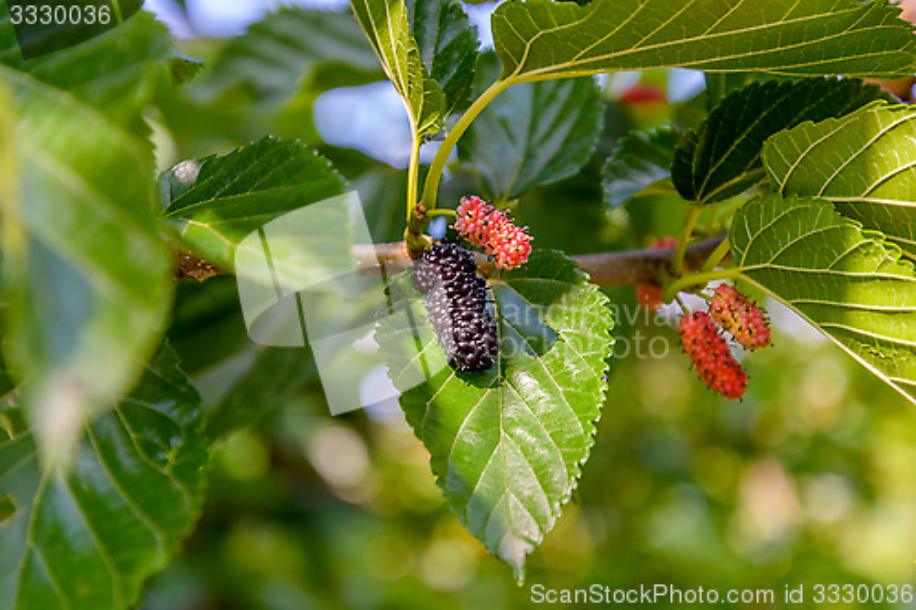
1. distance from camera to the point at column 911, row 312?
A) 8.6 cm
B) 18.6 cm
B
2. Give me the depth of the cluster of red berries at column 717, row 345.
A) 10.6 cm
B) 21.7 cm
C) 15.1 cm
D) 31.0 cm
B
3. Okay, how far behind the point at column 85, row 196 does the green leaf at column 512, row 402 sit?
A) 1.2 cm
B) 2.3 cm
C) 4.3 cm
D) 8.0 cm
D
